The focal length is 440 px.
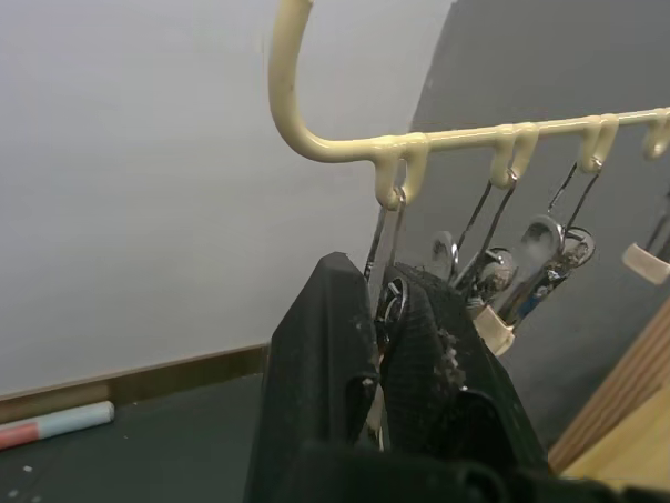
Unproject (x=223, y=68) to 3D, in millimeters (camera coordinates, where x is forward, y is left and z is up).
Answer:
(551, 142, 234)

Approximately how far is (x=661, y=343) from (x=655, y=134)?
1.145 ft

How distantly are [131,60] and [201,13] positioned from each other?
9.8cm

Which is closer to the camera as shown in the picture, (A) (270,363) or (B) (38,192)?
(A) (270,363)

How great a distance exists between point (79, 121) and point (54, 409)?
0.525 meters

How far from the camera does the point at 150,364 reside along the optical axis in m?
0.792

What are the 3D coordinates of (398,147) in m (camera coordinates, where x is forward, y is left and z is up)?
(0.097, -0.014, 0.023)

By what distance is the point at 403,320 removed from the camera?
82 mm

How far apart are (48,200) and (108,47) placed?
0.209 meters

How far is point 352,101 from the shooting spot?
25.77 inches

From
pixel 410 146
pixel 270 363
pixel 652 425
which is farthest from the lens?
pixel 652 425

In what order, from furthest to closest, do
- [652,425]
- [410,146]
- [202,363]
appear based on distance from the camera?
[202,363], [652,425], [410,146]

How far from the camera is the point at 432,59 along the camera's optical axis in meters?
0.686

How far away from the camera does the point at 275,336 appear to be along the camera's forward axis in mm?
75

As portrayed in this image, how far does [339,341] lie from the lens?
0.067 metres

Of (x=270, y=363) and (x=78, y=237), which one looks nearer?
(x=270, y=363)

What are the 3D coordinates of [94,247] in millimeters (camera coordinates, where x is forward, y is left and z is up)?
(613, 341, 6)

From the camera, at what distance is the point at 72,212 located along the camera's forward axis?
572 mm

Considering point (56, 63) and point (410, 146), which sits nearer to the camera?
point (410, 146)

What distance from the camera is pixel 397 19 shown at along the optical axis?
62.0 cm

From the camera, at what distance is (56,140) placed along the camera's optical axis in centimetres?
51.5

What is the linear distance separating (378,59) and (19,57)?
0.448 metres
